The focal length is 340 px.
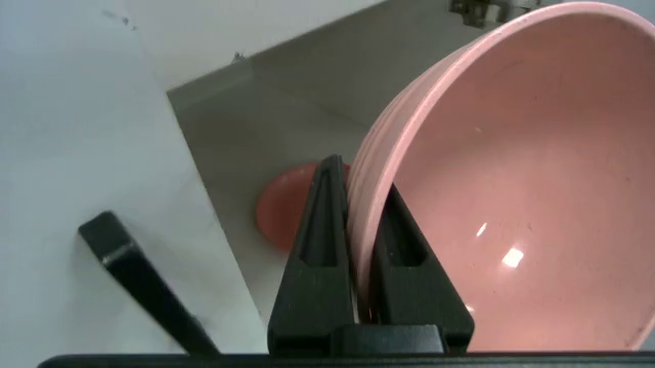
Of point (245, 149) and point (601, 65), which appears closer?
point (601, 65)

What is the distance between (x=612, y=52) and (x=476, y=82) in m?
0.044

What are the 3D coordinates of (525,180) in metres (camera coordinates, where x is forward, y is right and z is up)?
(0.164, 0.097, 0.005)

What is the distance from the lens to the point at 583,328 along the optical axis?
0.510 ft

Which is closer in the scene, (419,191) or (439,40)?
(419,191)

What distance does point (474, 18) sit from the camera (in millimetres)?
382

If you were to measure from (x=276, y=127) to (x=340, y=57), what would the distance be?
18.2cm

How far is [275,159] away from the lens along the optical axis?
1.899 feet

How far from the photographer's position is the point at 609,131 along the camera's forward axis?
0.145 metres

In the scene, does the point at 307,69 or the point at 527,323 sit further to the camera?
the point at 307,69

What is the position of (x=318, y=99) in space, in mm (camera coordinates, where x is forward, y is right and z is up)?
(646, -19, 176)

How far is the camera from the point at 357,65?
0.541 m

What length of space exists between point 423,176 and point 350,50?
1.456 ft

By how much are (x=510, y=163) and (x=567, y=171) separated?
27 mm

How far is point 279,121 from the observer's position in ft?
2.186

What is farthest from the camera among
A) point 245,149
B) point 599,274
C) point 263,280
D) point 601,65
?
point 245,149

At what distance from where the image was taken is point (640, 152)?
14.6 cm

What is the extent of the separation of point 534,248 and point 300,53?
1.793ft

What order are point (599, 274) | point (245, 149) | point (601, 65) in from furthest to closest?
1. point (245, 149)
2. point (599, 274)
3. point (601, 65)

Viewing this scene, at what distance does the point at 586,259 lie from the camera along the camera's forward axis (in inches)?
6.38

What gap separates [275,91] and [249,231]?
14.85 inches

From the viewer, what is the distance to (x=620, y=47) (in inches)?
4.44

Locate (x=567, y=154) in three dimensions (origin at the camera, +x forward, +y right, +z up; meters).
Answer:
(0.156, 0.112, 0.017)
